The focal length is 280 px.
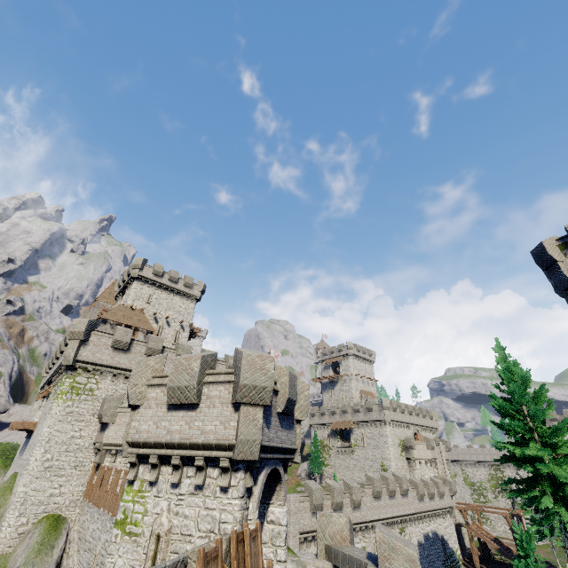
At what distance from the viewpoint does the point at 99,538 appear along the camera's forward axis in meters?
16.0

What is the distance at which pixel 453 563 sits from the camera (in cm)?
3788

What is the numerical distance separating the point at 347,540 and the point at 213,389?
8.18 meters

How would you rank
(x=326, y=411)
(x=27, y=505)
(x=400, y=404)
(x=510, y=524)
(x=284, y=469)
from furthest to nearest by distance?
(x=326, y=411) > (x=400, y=404) > (x=510, y=524) > (x=27, y=505) > (x=284, y=469)

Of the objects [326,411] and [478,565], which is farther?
[326,411]

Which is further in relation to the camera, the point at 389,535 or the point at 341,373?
the point at 341,373

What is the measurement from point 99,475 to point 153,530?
569 inches

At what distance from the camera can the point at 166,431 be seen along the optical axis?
10859mm

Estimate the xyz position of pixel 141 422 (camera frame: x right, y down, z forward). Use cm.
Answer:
(-572, 554, 1141)

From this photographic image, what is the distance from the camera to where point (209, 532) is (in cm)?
920

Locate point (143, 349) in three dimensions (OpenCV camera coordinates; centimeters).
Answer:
(-1357, 629, 2739)

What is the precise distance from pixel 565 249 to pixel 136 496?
1145 inches

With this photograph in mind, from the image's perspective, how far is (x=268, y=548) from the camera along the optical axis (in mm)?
11617

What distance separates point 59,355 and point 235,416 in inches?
1119

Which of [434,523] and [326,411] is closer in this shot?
[434,523]

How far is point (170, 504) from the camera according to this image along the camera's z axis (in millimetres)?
9977

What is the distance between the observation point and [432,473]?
1967 inches

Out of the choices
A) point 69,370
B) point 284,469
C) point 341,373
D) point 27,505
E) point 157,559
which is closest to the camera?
point 157,559

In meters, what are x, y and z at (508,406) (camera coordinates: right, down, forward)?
(14.46, 7.90, 18.25)

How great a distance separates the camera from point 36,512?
63.5 ft

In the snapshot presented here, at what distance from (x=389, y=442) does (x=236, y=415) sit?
168 feet

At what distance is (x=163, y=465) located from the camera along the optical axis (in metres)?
10.8

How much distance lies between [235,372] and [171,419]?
308 centimetres
